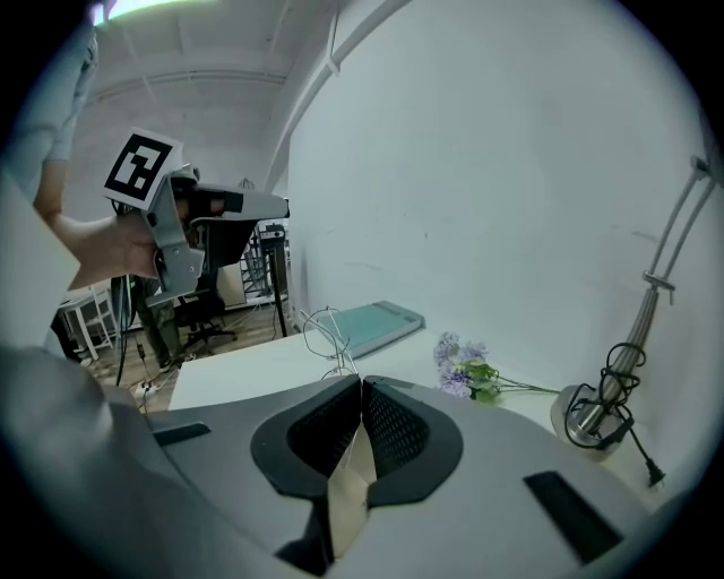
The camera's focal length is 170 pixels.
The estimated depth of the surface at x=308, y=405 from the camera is 6.9 centimetres.
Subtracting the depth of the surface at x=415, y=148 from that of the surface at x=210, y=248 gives -23.3 centimetres.
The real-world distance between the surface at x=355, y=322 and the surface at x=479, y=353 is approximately 28.6 centimetres.
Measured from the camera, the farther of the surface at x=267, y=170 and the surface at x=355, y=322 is the surface at x=267, y=170.
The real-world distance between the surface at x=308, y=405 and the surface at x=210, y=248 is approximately 18.8 centimetres.
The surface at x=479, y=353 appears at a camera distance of 19.9 centimetres.
